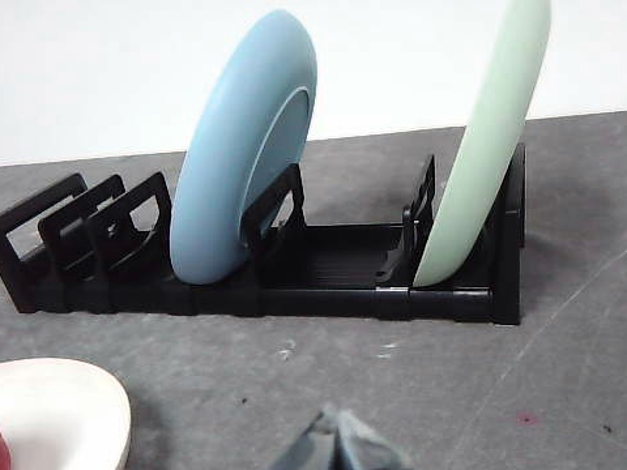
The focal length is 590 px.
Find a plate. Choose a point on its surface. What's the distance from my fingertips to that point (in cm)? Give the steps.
Where the fingertips would meet: at (337, 425), depth ≈ 13.4 cm
Plate: at (251, 133), depth ≈ 34.2 cm
Forward = object depth − fingertip depth = 34.2 − 13.4 = 20.8 cm
Right of the fingertips ≈ -5.0 cm
Down from the fingertips ≈ -12.9 cm
Straight-line distance = √(forward² + right² + down²) = √(20.8² + (-5.0)² + (-12.9)²) = 25.0 cm
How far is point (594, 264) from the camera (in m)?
0.41
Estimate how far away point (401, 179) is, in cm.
60.4
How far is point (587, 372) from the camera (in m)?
0.32
